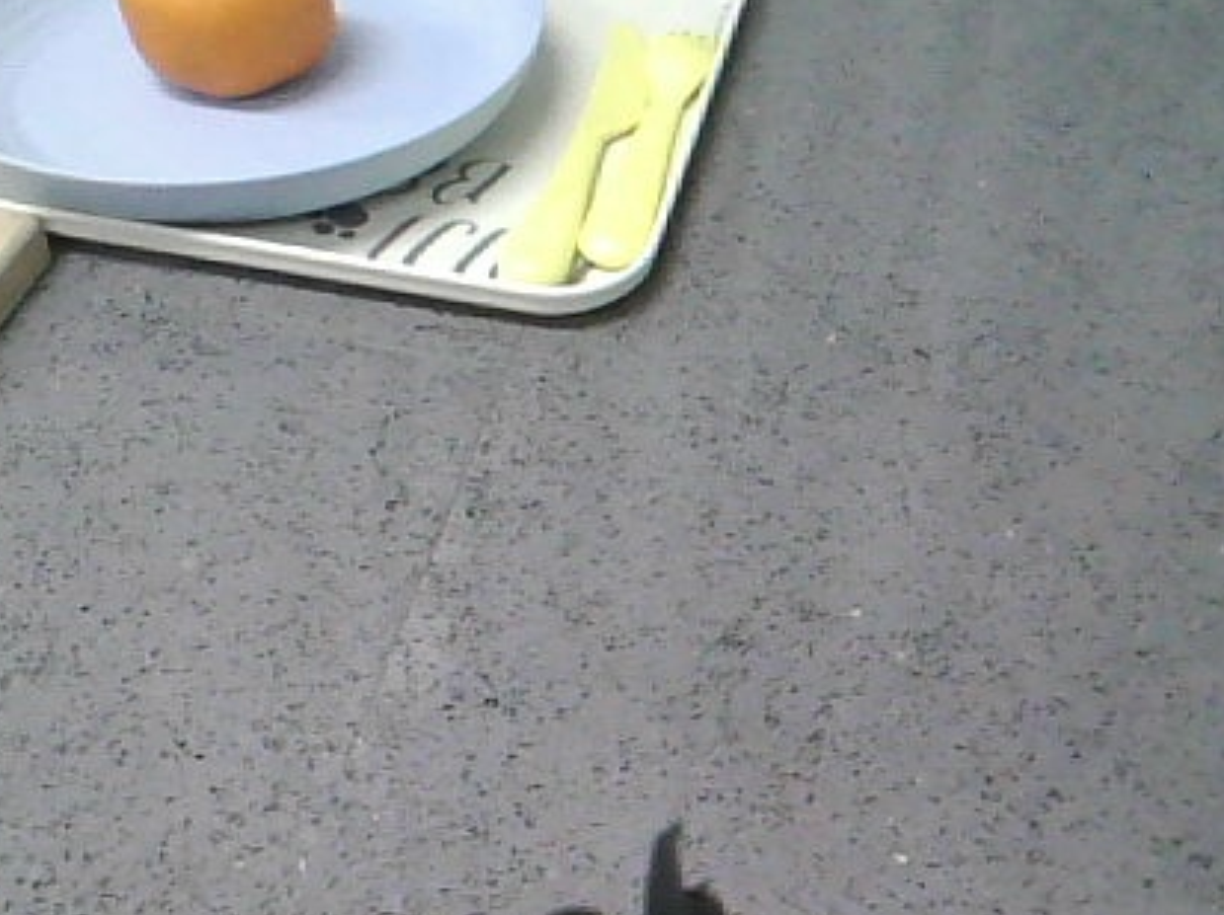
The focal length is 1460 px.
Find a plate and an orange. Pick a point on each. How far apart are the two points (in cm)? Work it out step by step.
Plate: pixel (16, 60), depth ≈ 53.9 cm
Orange: pixel (226, 16), depth ≈ 48.5 cm
Offset across the image ≈ 9.1 cm
Depth offset = 53.9 - 48.5 = 5.4 cm
Straight-line distance = √(offset across the image² + depth offset²) = √(9.1² + 5.4²) = 10.6 cm
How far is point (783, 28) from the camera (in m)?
0.580
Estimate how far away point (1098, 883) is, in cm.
32.8
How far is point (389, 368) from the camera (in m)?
0.440
